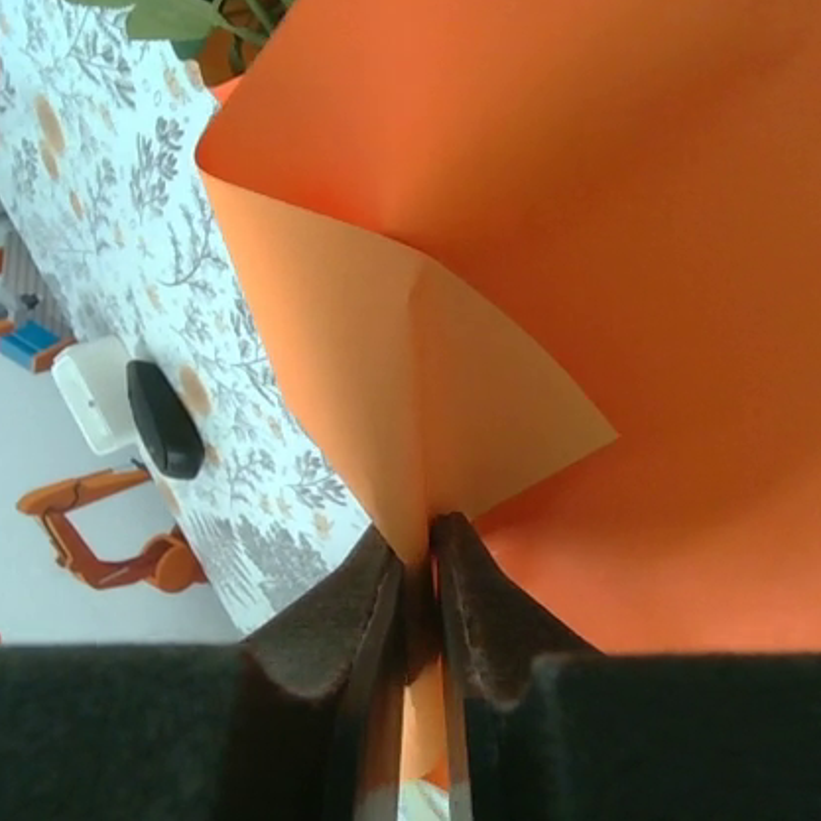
Counting only the direction the gripper points, the paper at (x=753, y=189) is ahead of the jaw tips by 4.2 cm.
To center on the paper at (x=753, y=189), the arm must translate right.
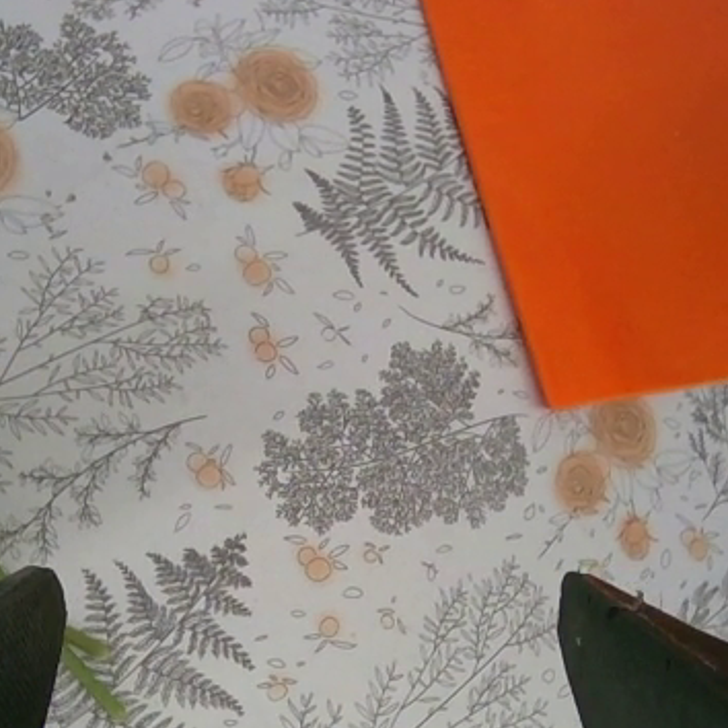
Counting only the direction the gripper points, the paper at (x=685, y=241) is ahead of the jaw tips by 30.6 cm.
To center on the paper at (x=685, y=241), the arm must translate right.
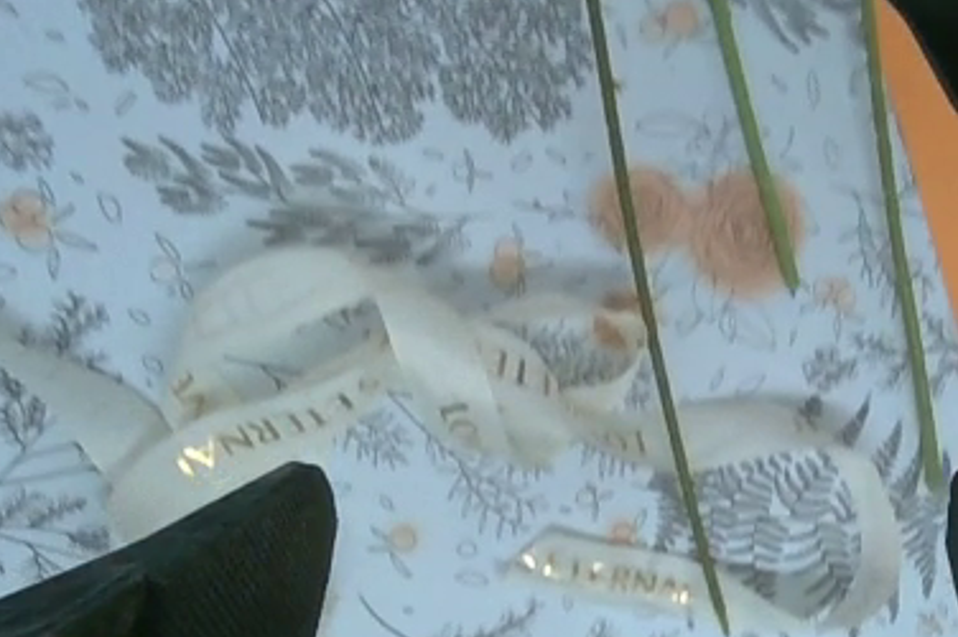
Counting only the direction the gripper points, the green stem at (x=724, y=29) is ahead of the jaw tips by 23.4 cm.
To center on the cream ribbon, the arm must translate left.
